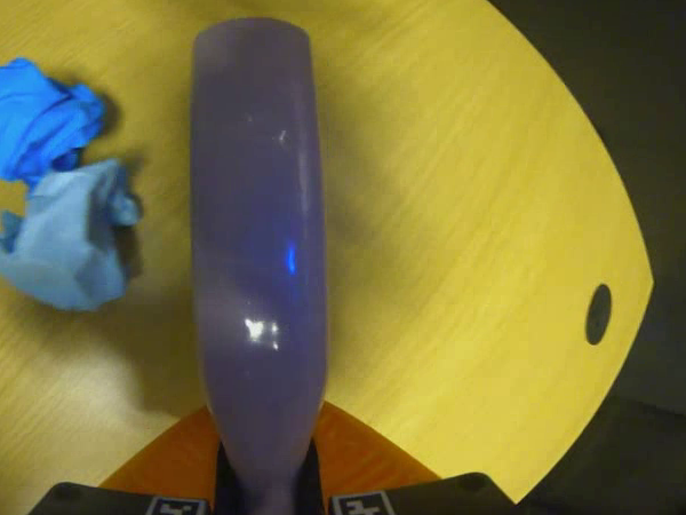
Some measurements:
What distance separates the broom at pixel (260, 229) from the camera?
3.6 inches.
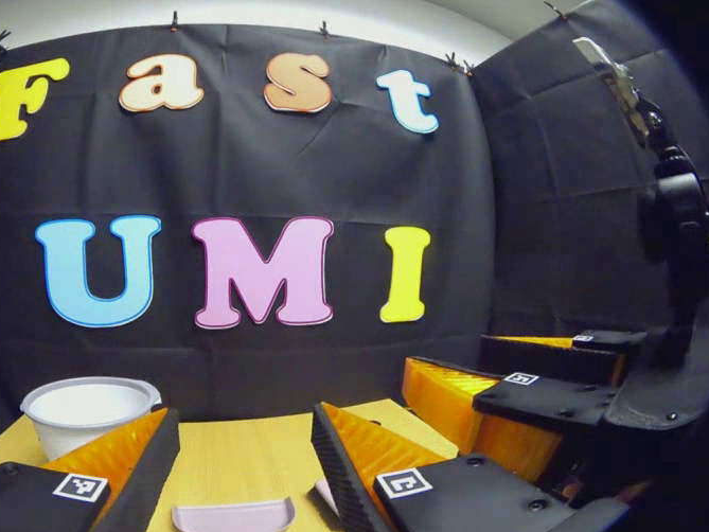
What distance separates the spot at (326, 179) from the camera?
27.2 inches.
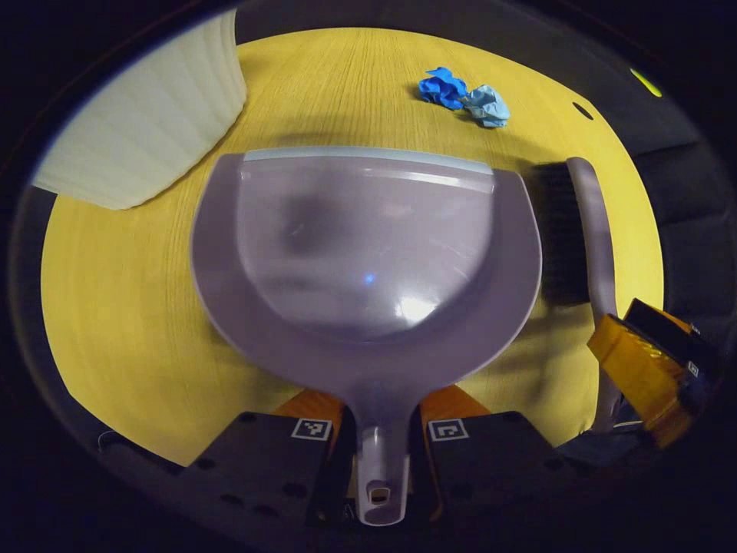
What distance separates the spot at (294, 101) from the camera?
6.9 inches.
